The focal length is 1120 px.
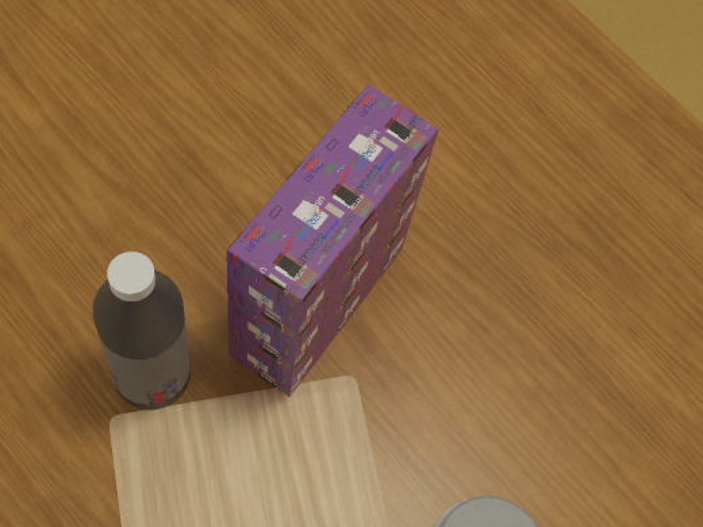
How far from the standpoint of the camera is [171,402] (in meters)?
0.894

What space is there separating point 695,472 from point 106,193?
0.549 metres

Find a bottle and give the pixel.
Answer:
(142,333)

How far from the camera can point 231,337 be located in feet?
2.882

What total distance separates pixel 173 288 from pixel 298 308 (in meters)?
0.098

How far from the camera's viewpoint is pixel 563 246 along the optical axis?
3.257 feet

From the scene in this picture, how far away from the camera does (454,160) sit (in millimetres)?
1020

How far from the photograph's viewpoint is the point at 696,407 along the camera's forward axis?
940 mm

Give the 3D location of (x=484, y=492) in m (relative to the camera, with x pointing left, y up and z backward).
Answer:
(-0.106, -0.183, -0.893)

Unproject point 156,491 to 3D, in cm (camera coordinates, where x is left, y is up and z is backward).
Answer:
(15.1, -17.6, -87.0)

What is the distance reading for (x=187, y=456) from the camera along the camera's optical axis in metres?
0.883

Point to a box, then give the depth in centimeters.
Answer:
(325, 238), 74.9 centimeters

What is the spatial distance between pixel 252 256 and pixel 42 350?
0.261m

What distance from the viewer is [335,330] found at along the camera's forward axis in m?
0.917

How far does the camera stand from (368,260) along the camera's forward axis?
2.810ft
